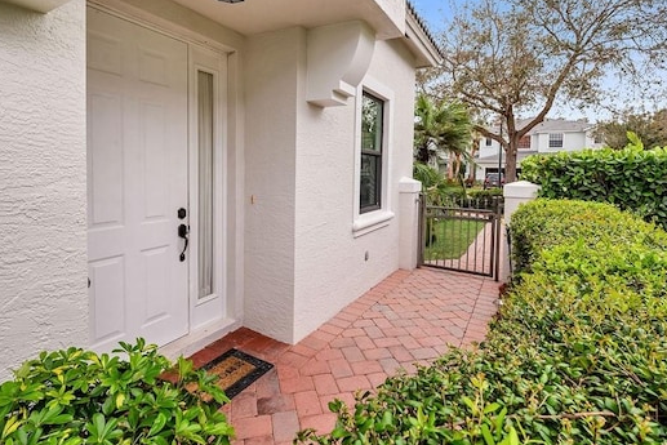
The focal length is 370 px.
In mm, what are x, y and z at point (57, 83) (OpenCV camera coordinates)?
(-1301, -660, 1700)

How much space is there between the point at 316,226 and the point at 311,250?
0.92 ft

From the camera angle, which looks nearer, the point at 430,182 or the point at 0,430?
the point at 0,430

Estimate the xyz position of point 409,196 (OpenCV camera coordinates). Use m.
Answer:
(1.44, -0.50, 6.86)

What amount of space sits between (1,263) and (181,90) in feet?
7.40

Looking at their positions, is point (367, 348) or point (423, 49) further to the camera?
point (423, 49)

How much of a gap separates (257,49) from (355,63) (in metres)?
1.07

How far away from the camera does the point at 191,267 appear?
367cm

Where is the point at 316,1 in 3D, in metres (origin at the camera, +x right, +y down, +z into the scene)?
(-0.14, -1.85, 2.95)

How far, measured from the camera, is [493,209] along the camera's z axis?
6691 millimetres

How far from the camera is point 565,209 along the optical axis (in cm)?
442

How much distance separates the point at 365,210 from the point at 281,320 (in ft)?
7.92

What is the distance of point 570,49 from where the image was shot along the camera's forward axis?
1387cm

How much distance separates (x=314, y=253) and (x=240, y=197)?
1.02 m

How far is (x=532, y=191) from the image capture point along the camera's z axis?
5.97m

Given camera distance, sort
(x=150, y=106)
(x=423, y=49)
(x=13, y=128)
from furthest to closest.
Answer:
(x=423, y=49) > (x=150, y=106) > (x=13, y=128)

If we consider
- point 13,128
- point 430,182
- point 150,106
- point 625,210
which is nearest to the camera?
point 13,128

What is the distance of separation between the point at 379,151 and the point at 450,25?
12.3m

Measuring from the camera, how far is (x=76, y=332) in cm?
189

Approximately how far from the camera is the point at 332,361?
11.9ft

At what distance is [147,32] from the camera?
304 centimetres

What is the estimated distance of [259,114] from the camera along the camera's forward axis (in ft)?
12.4

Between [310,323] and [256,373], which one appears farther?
[310,323]
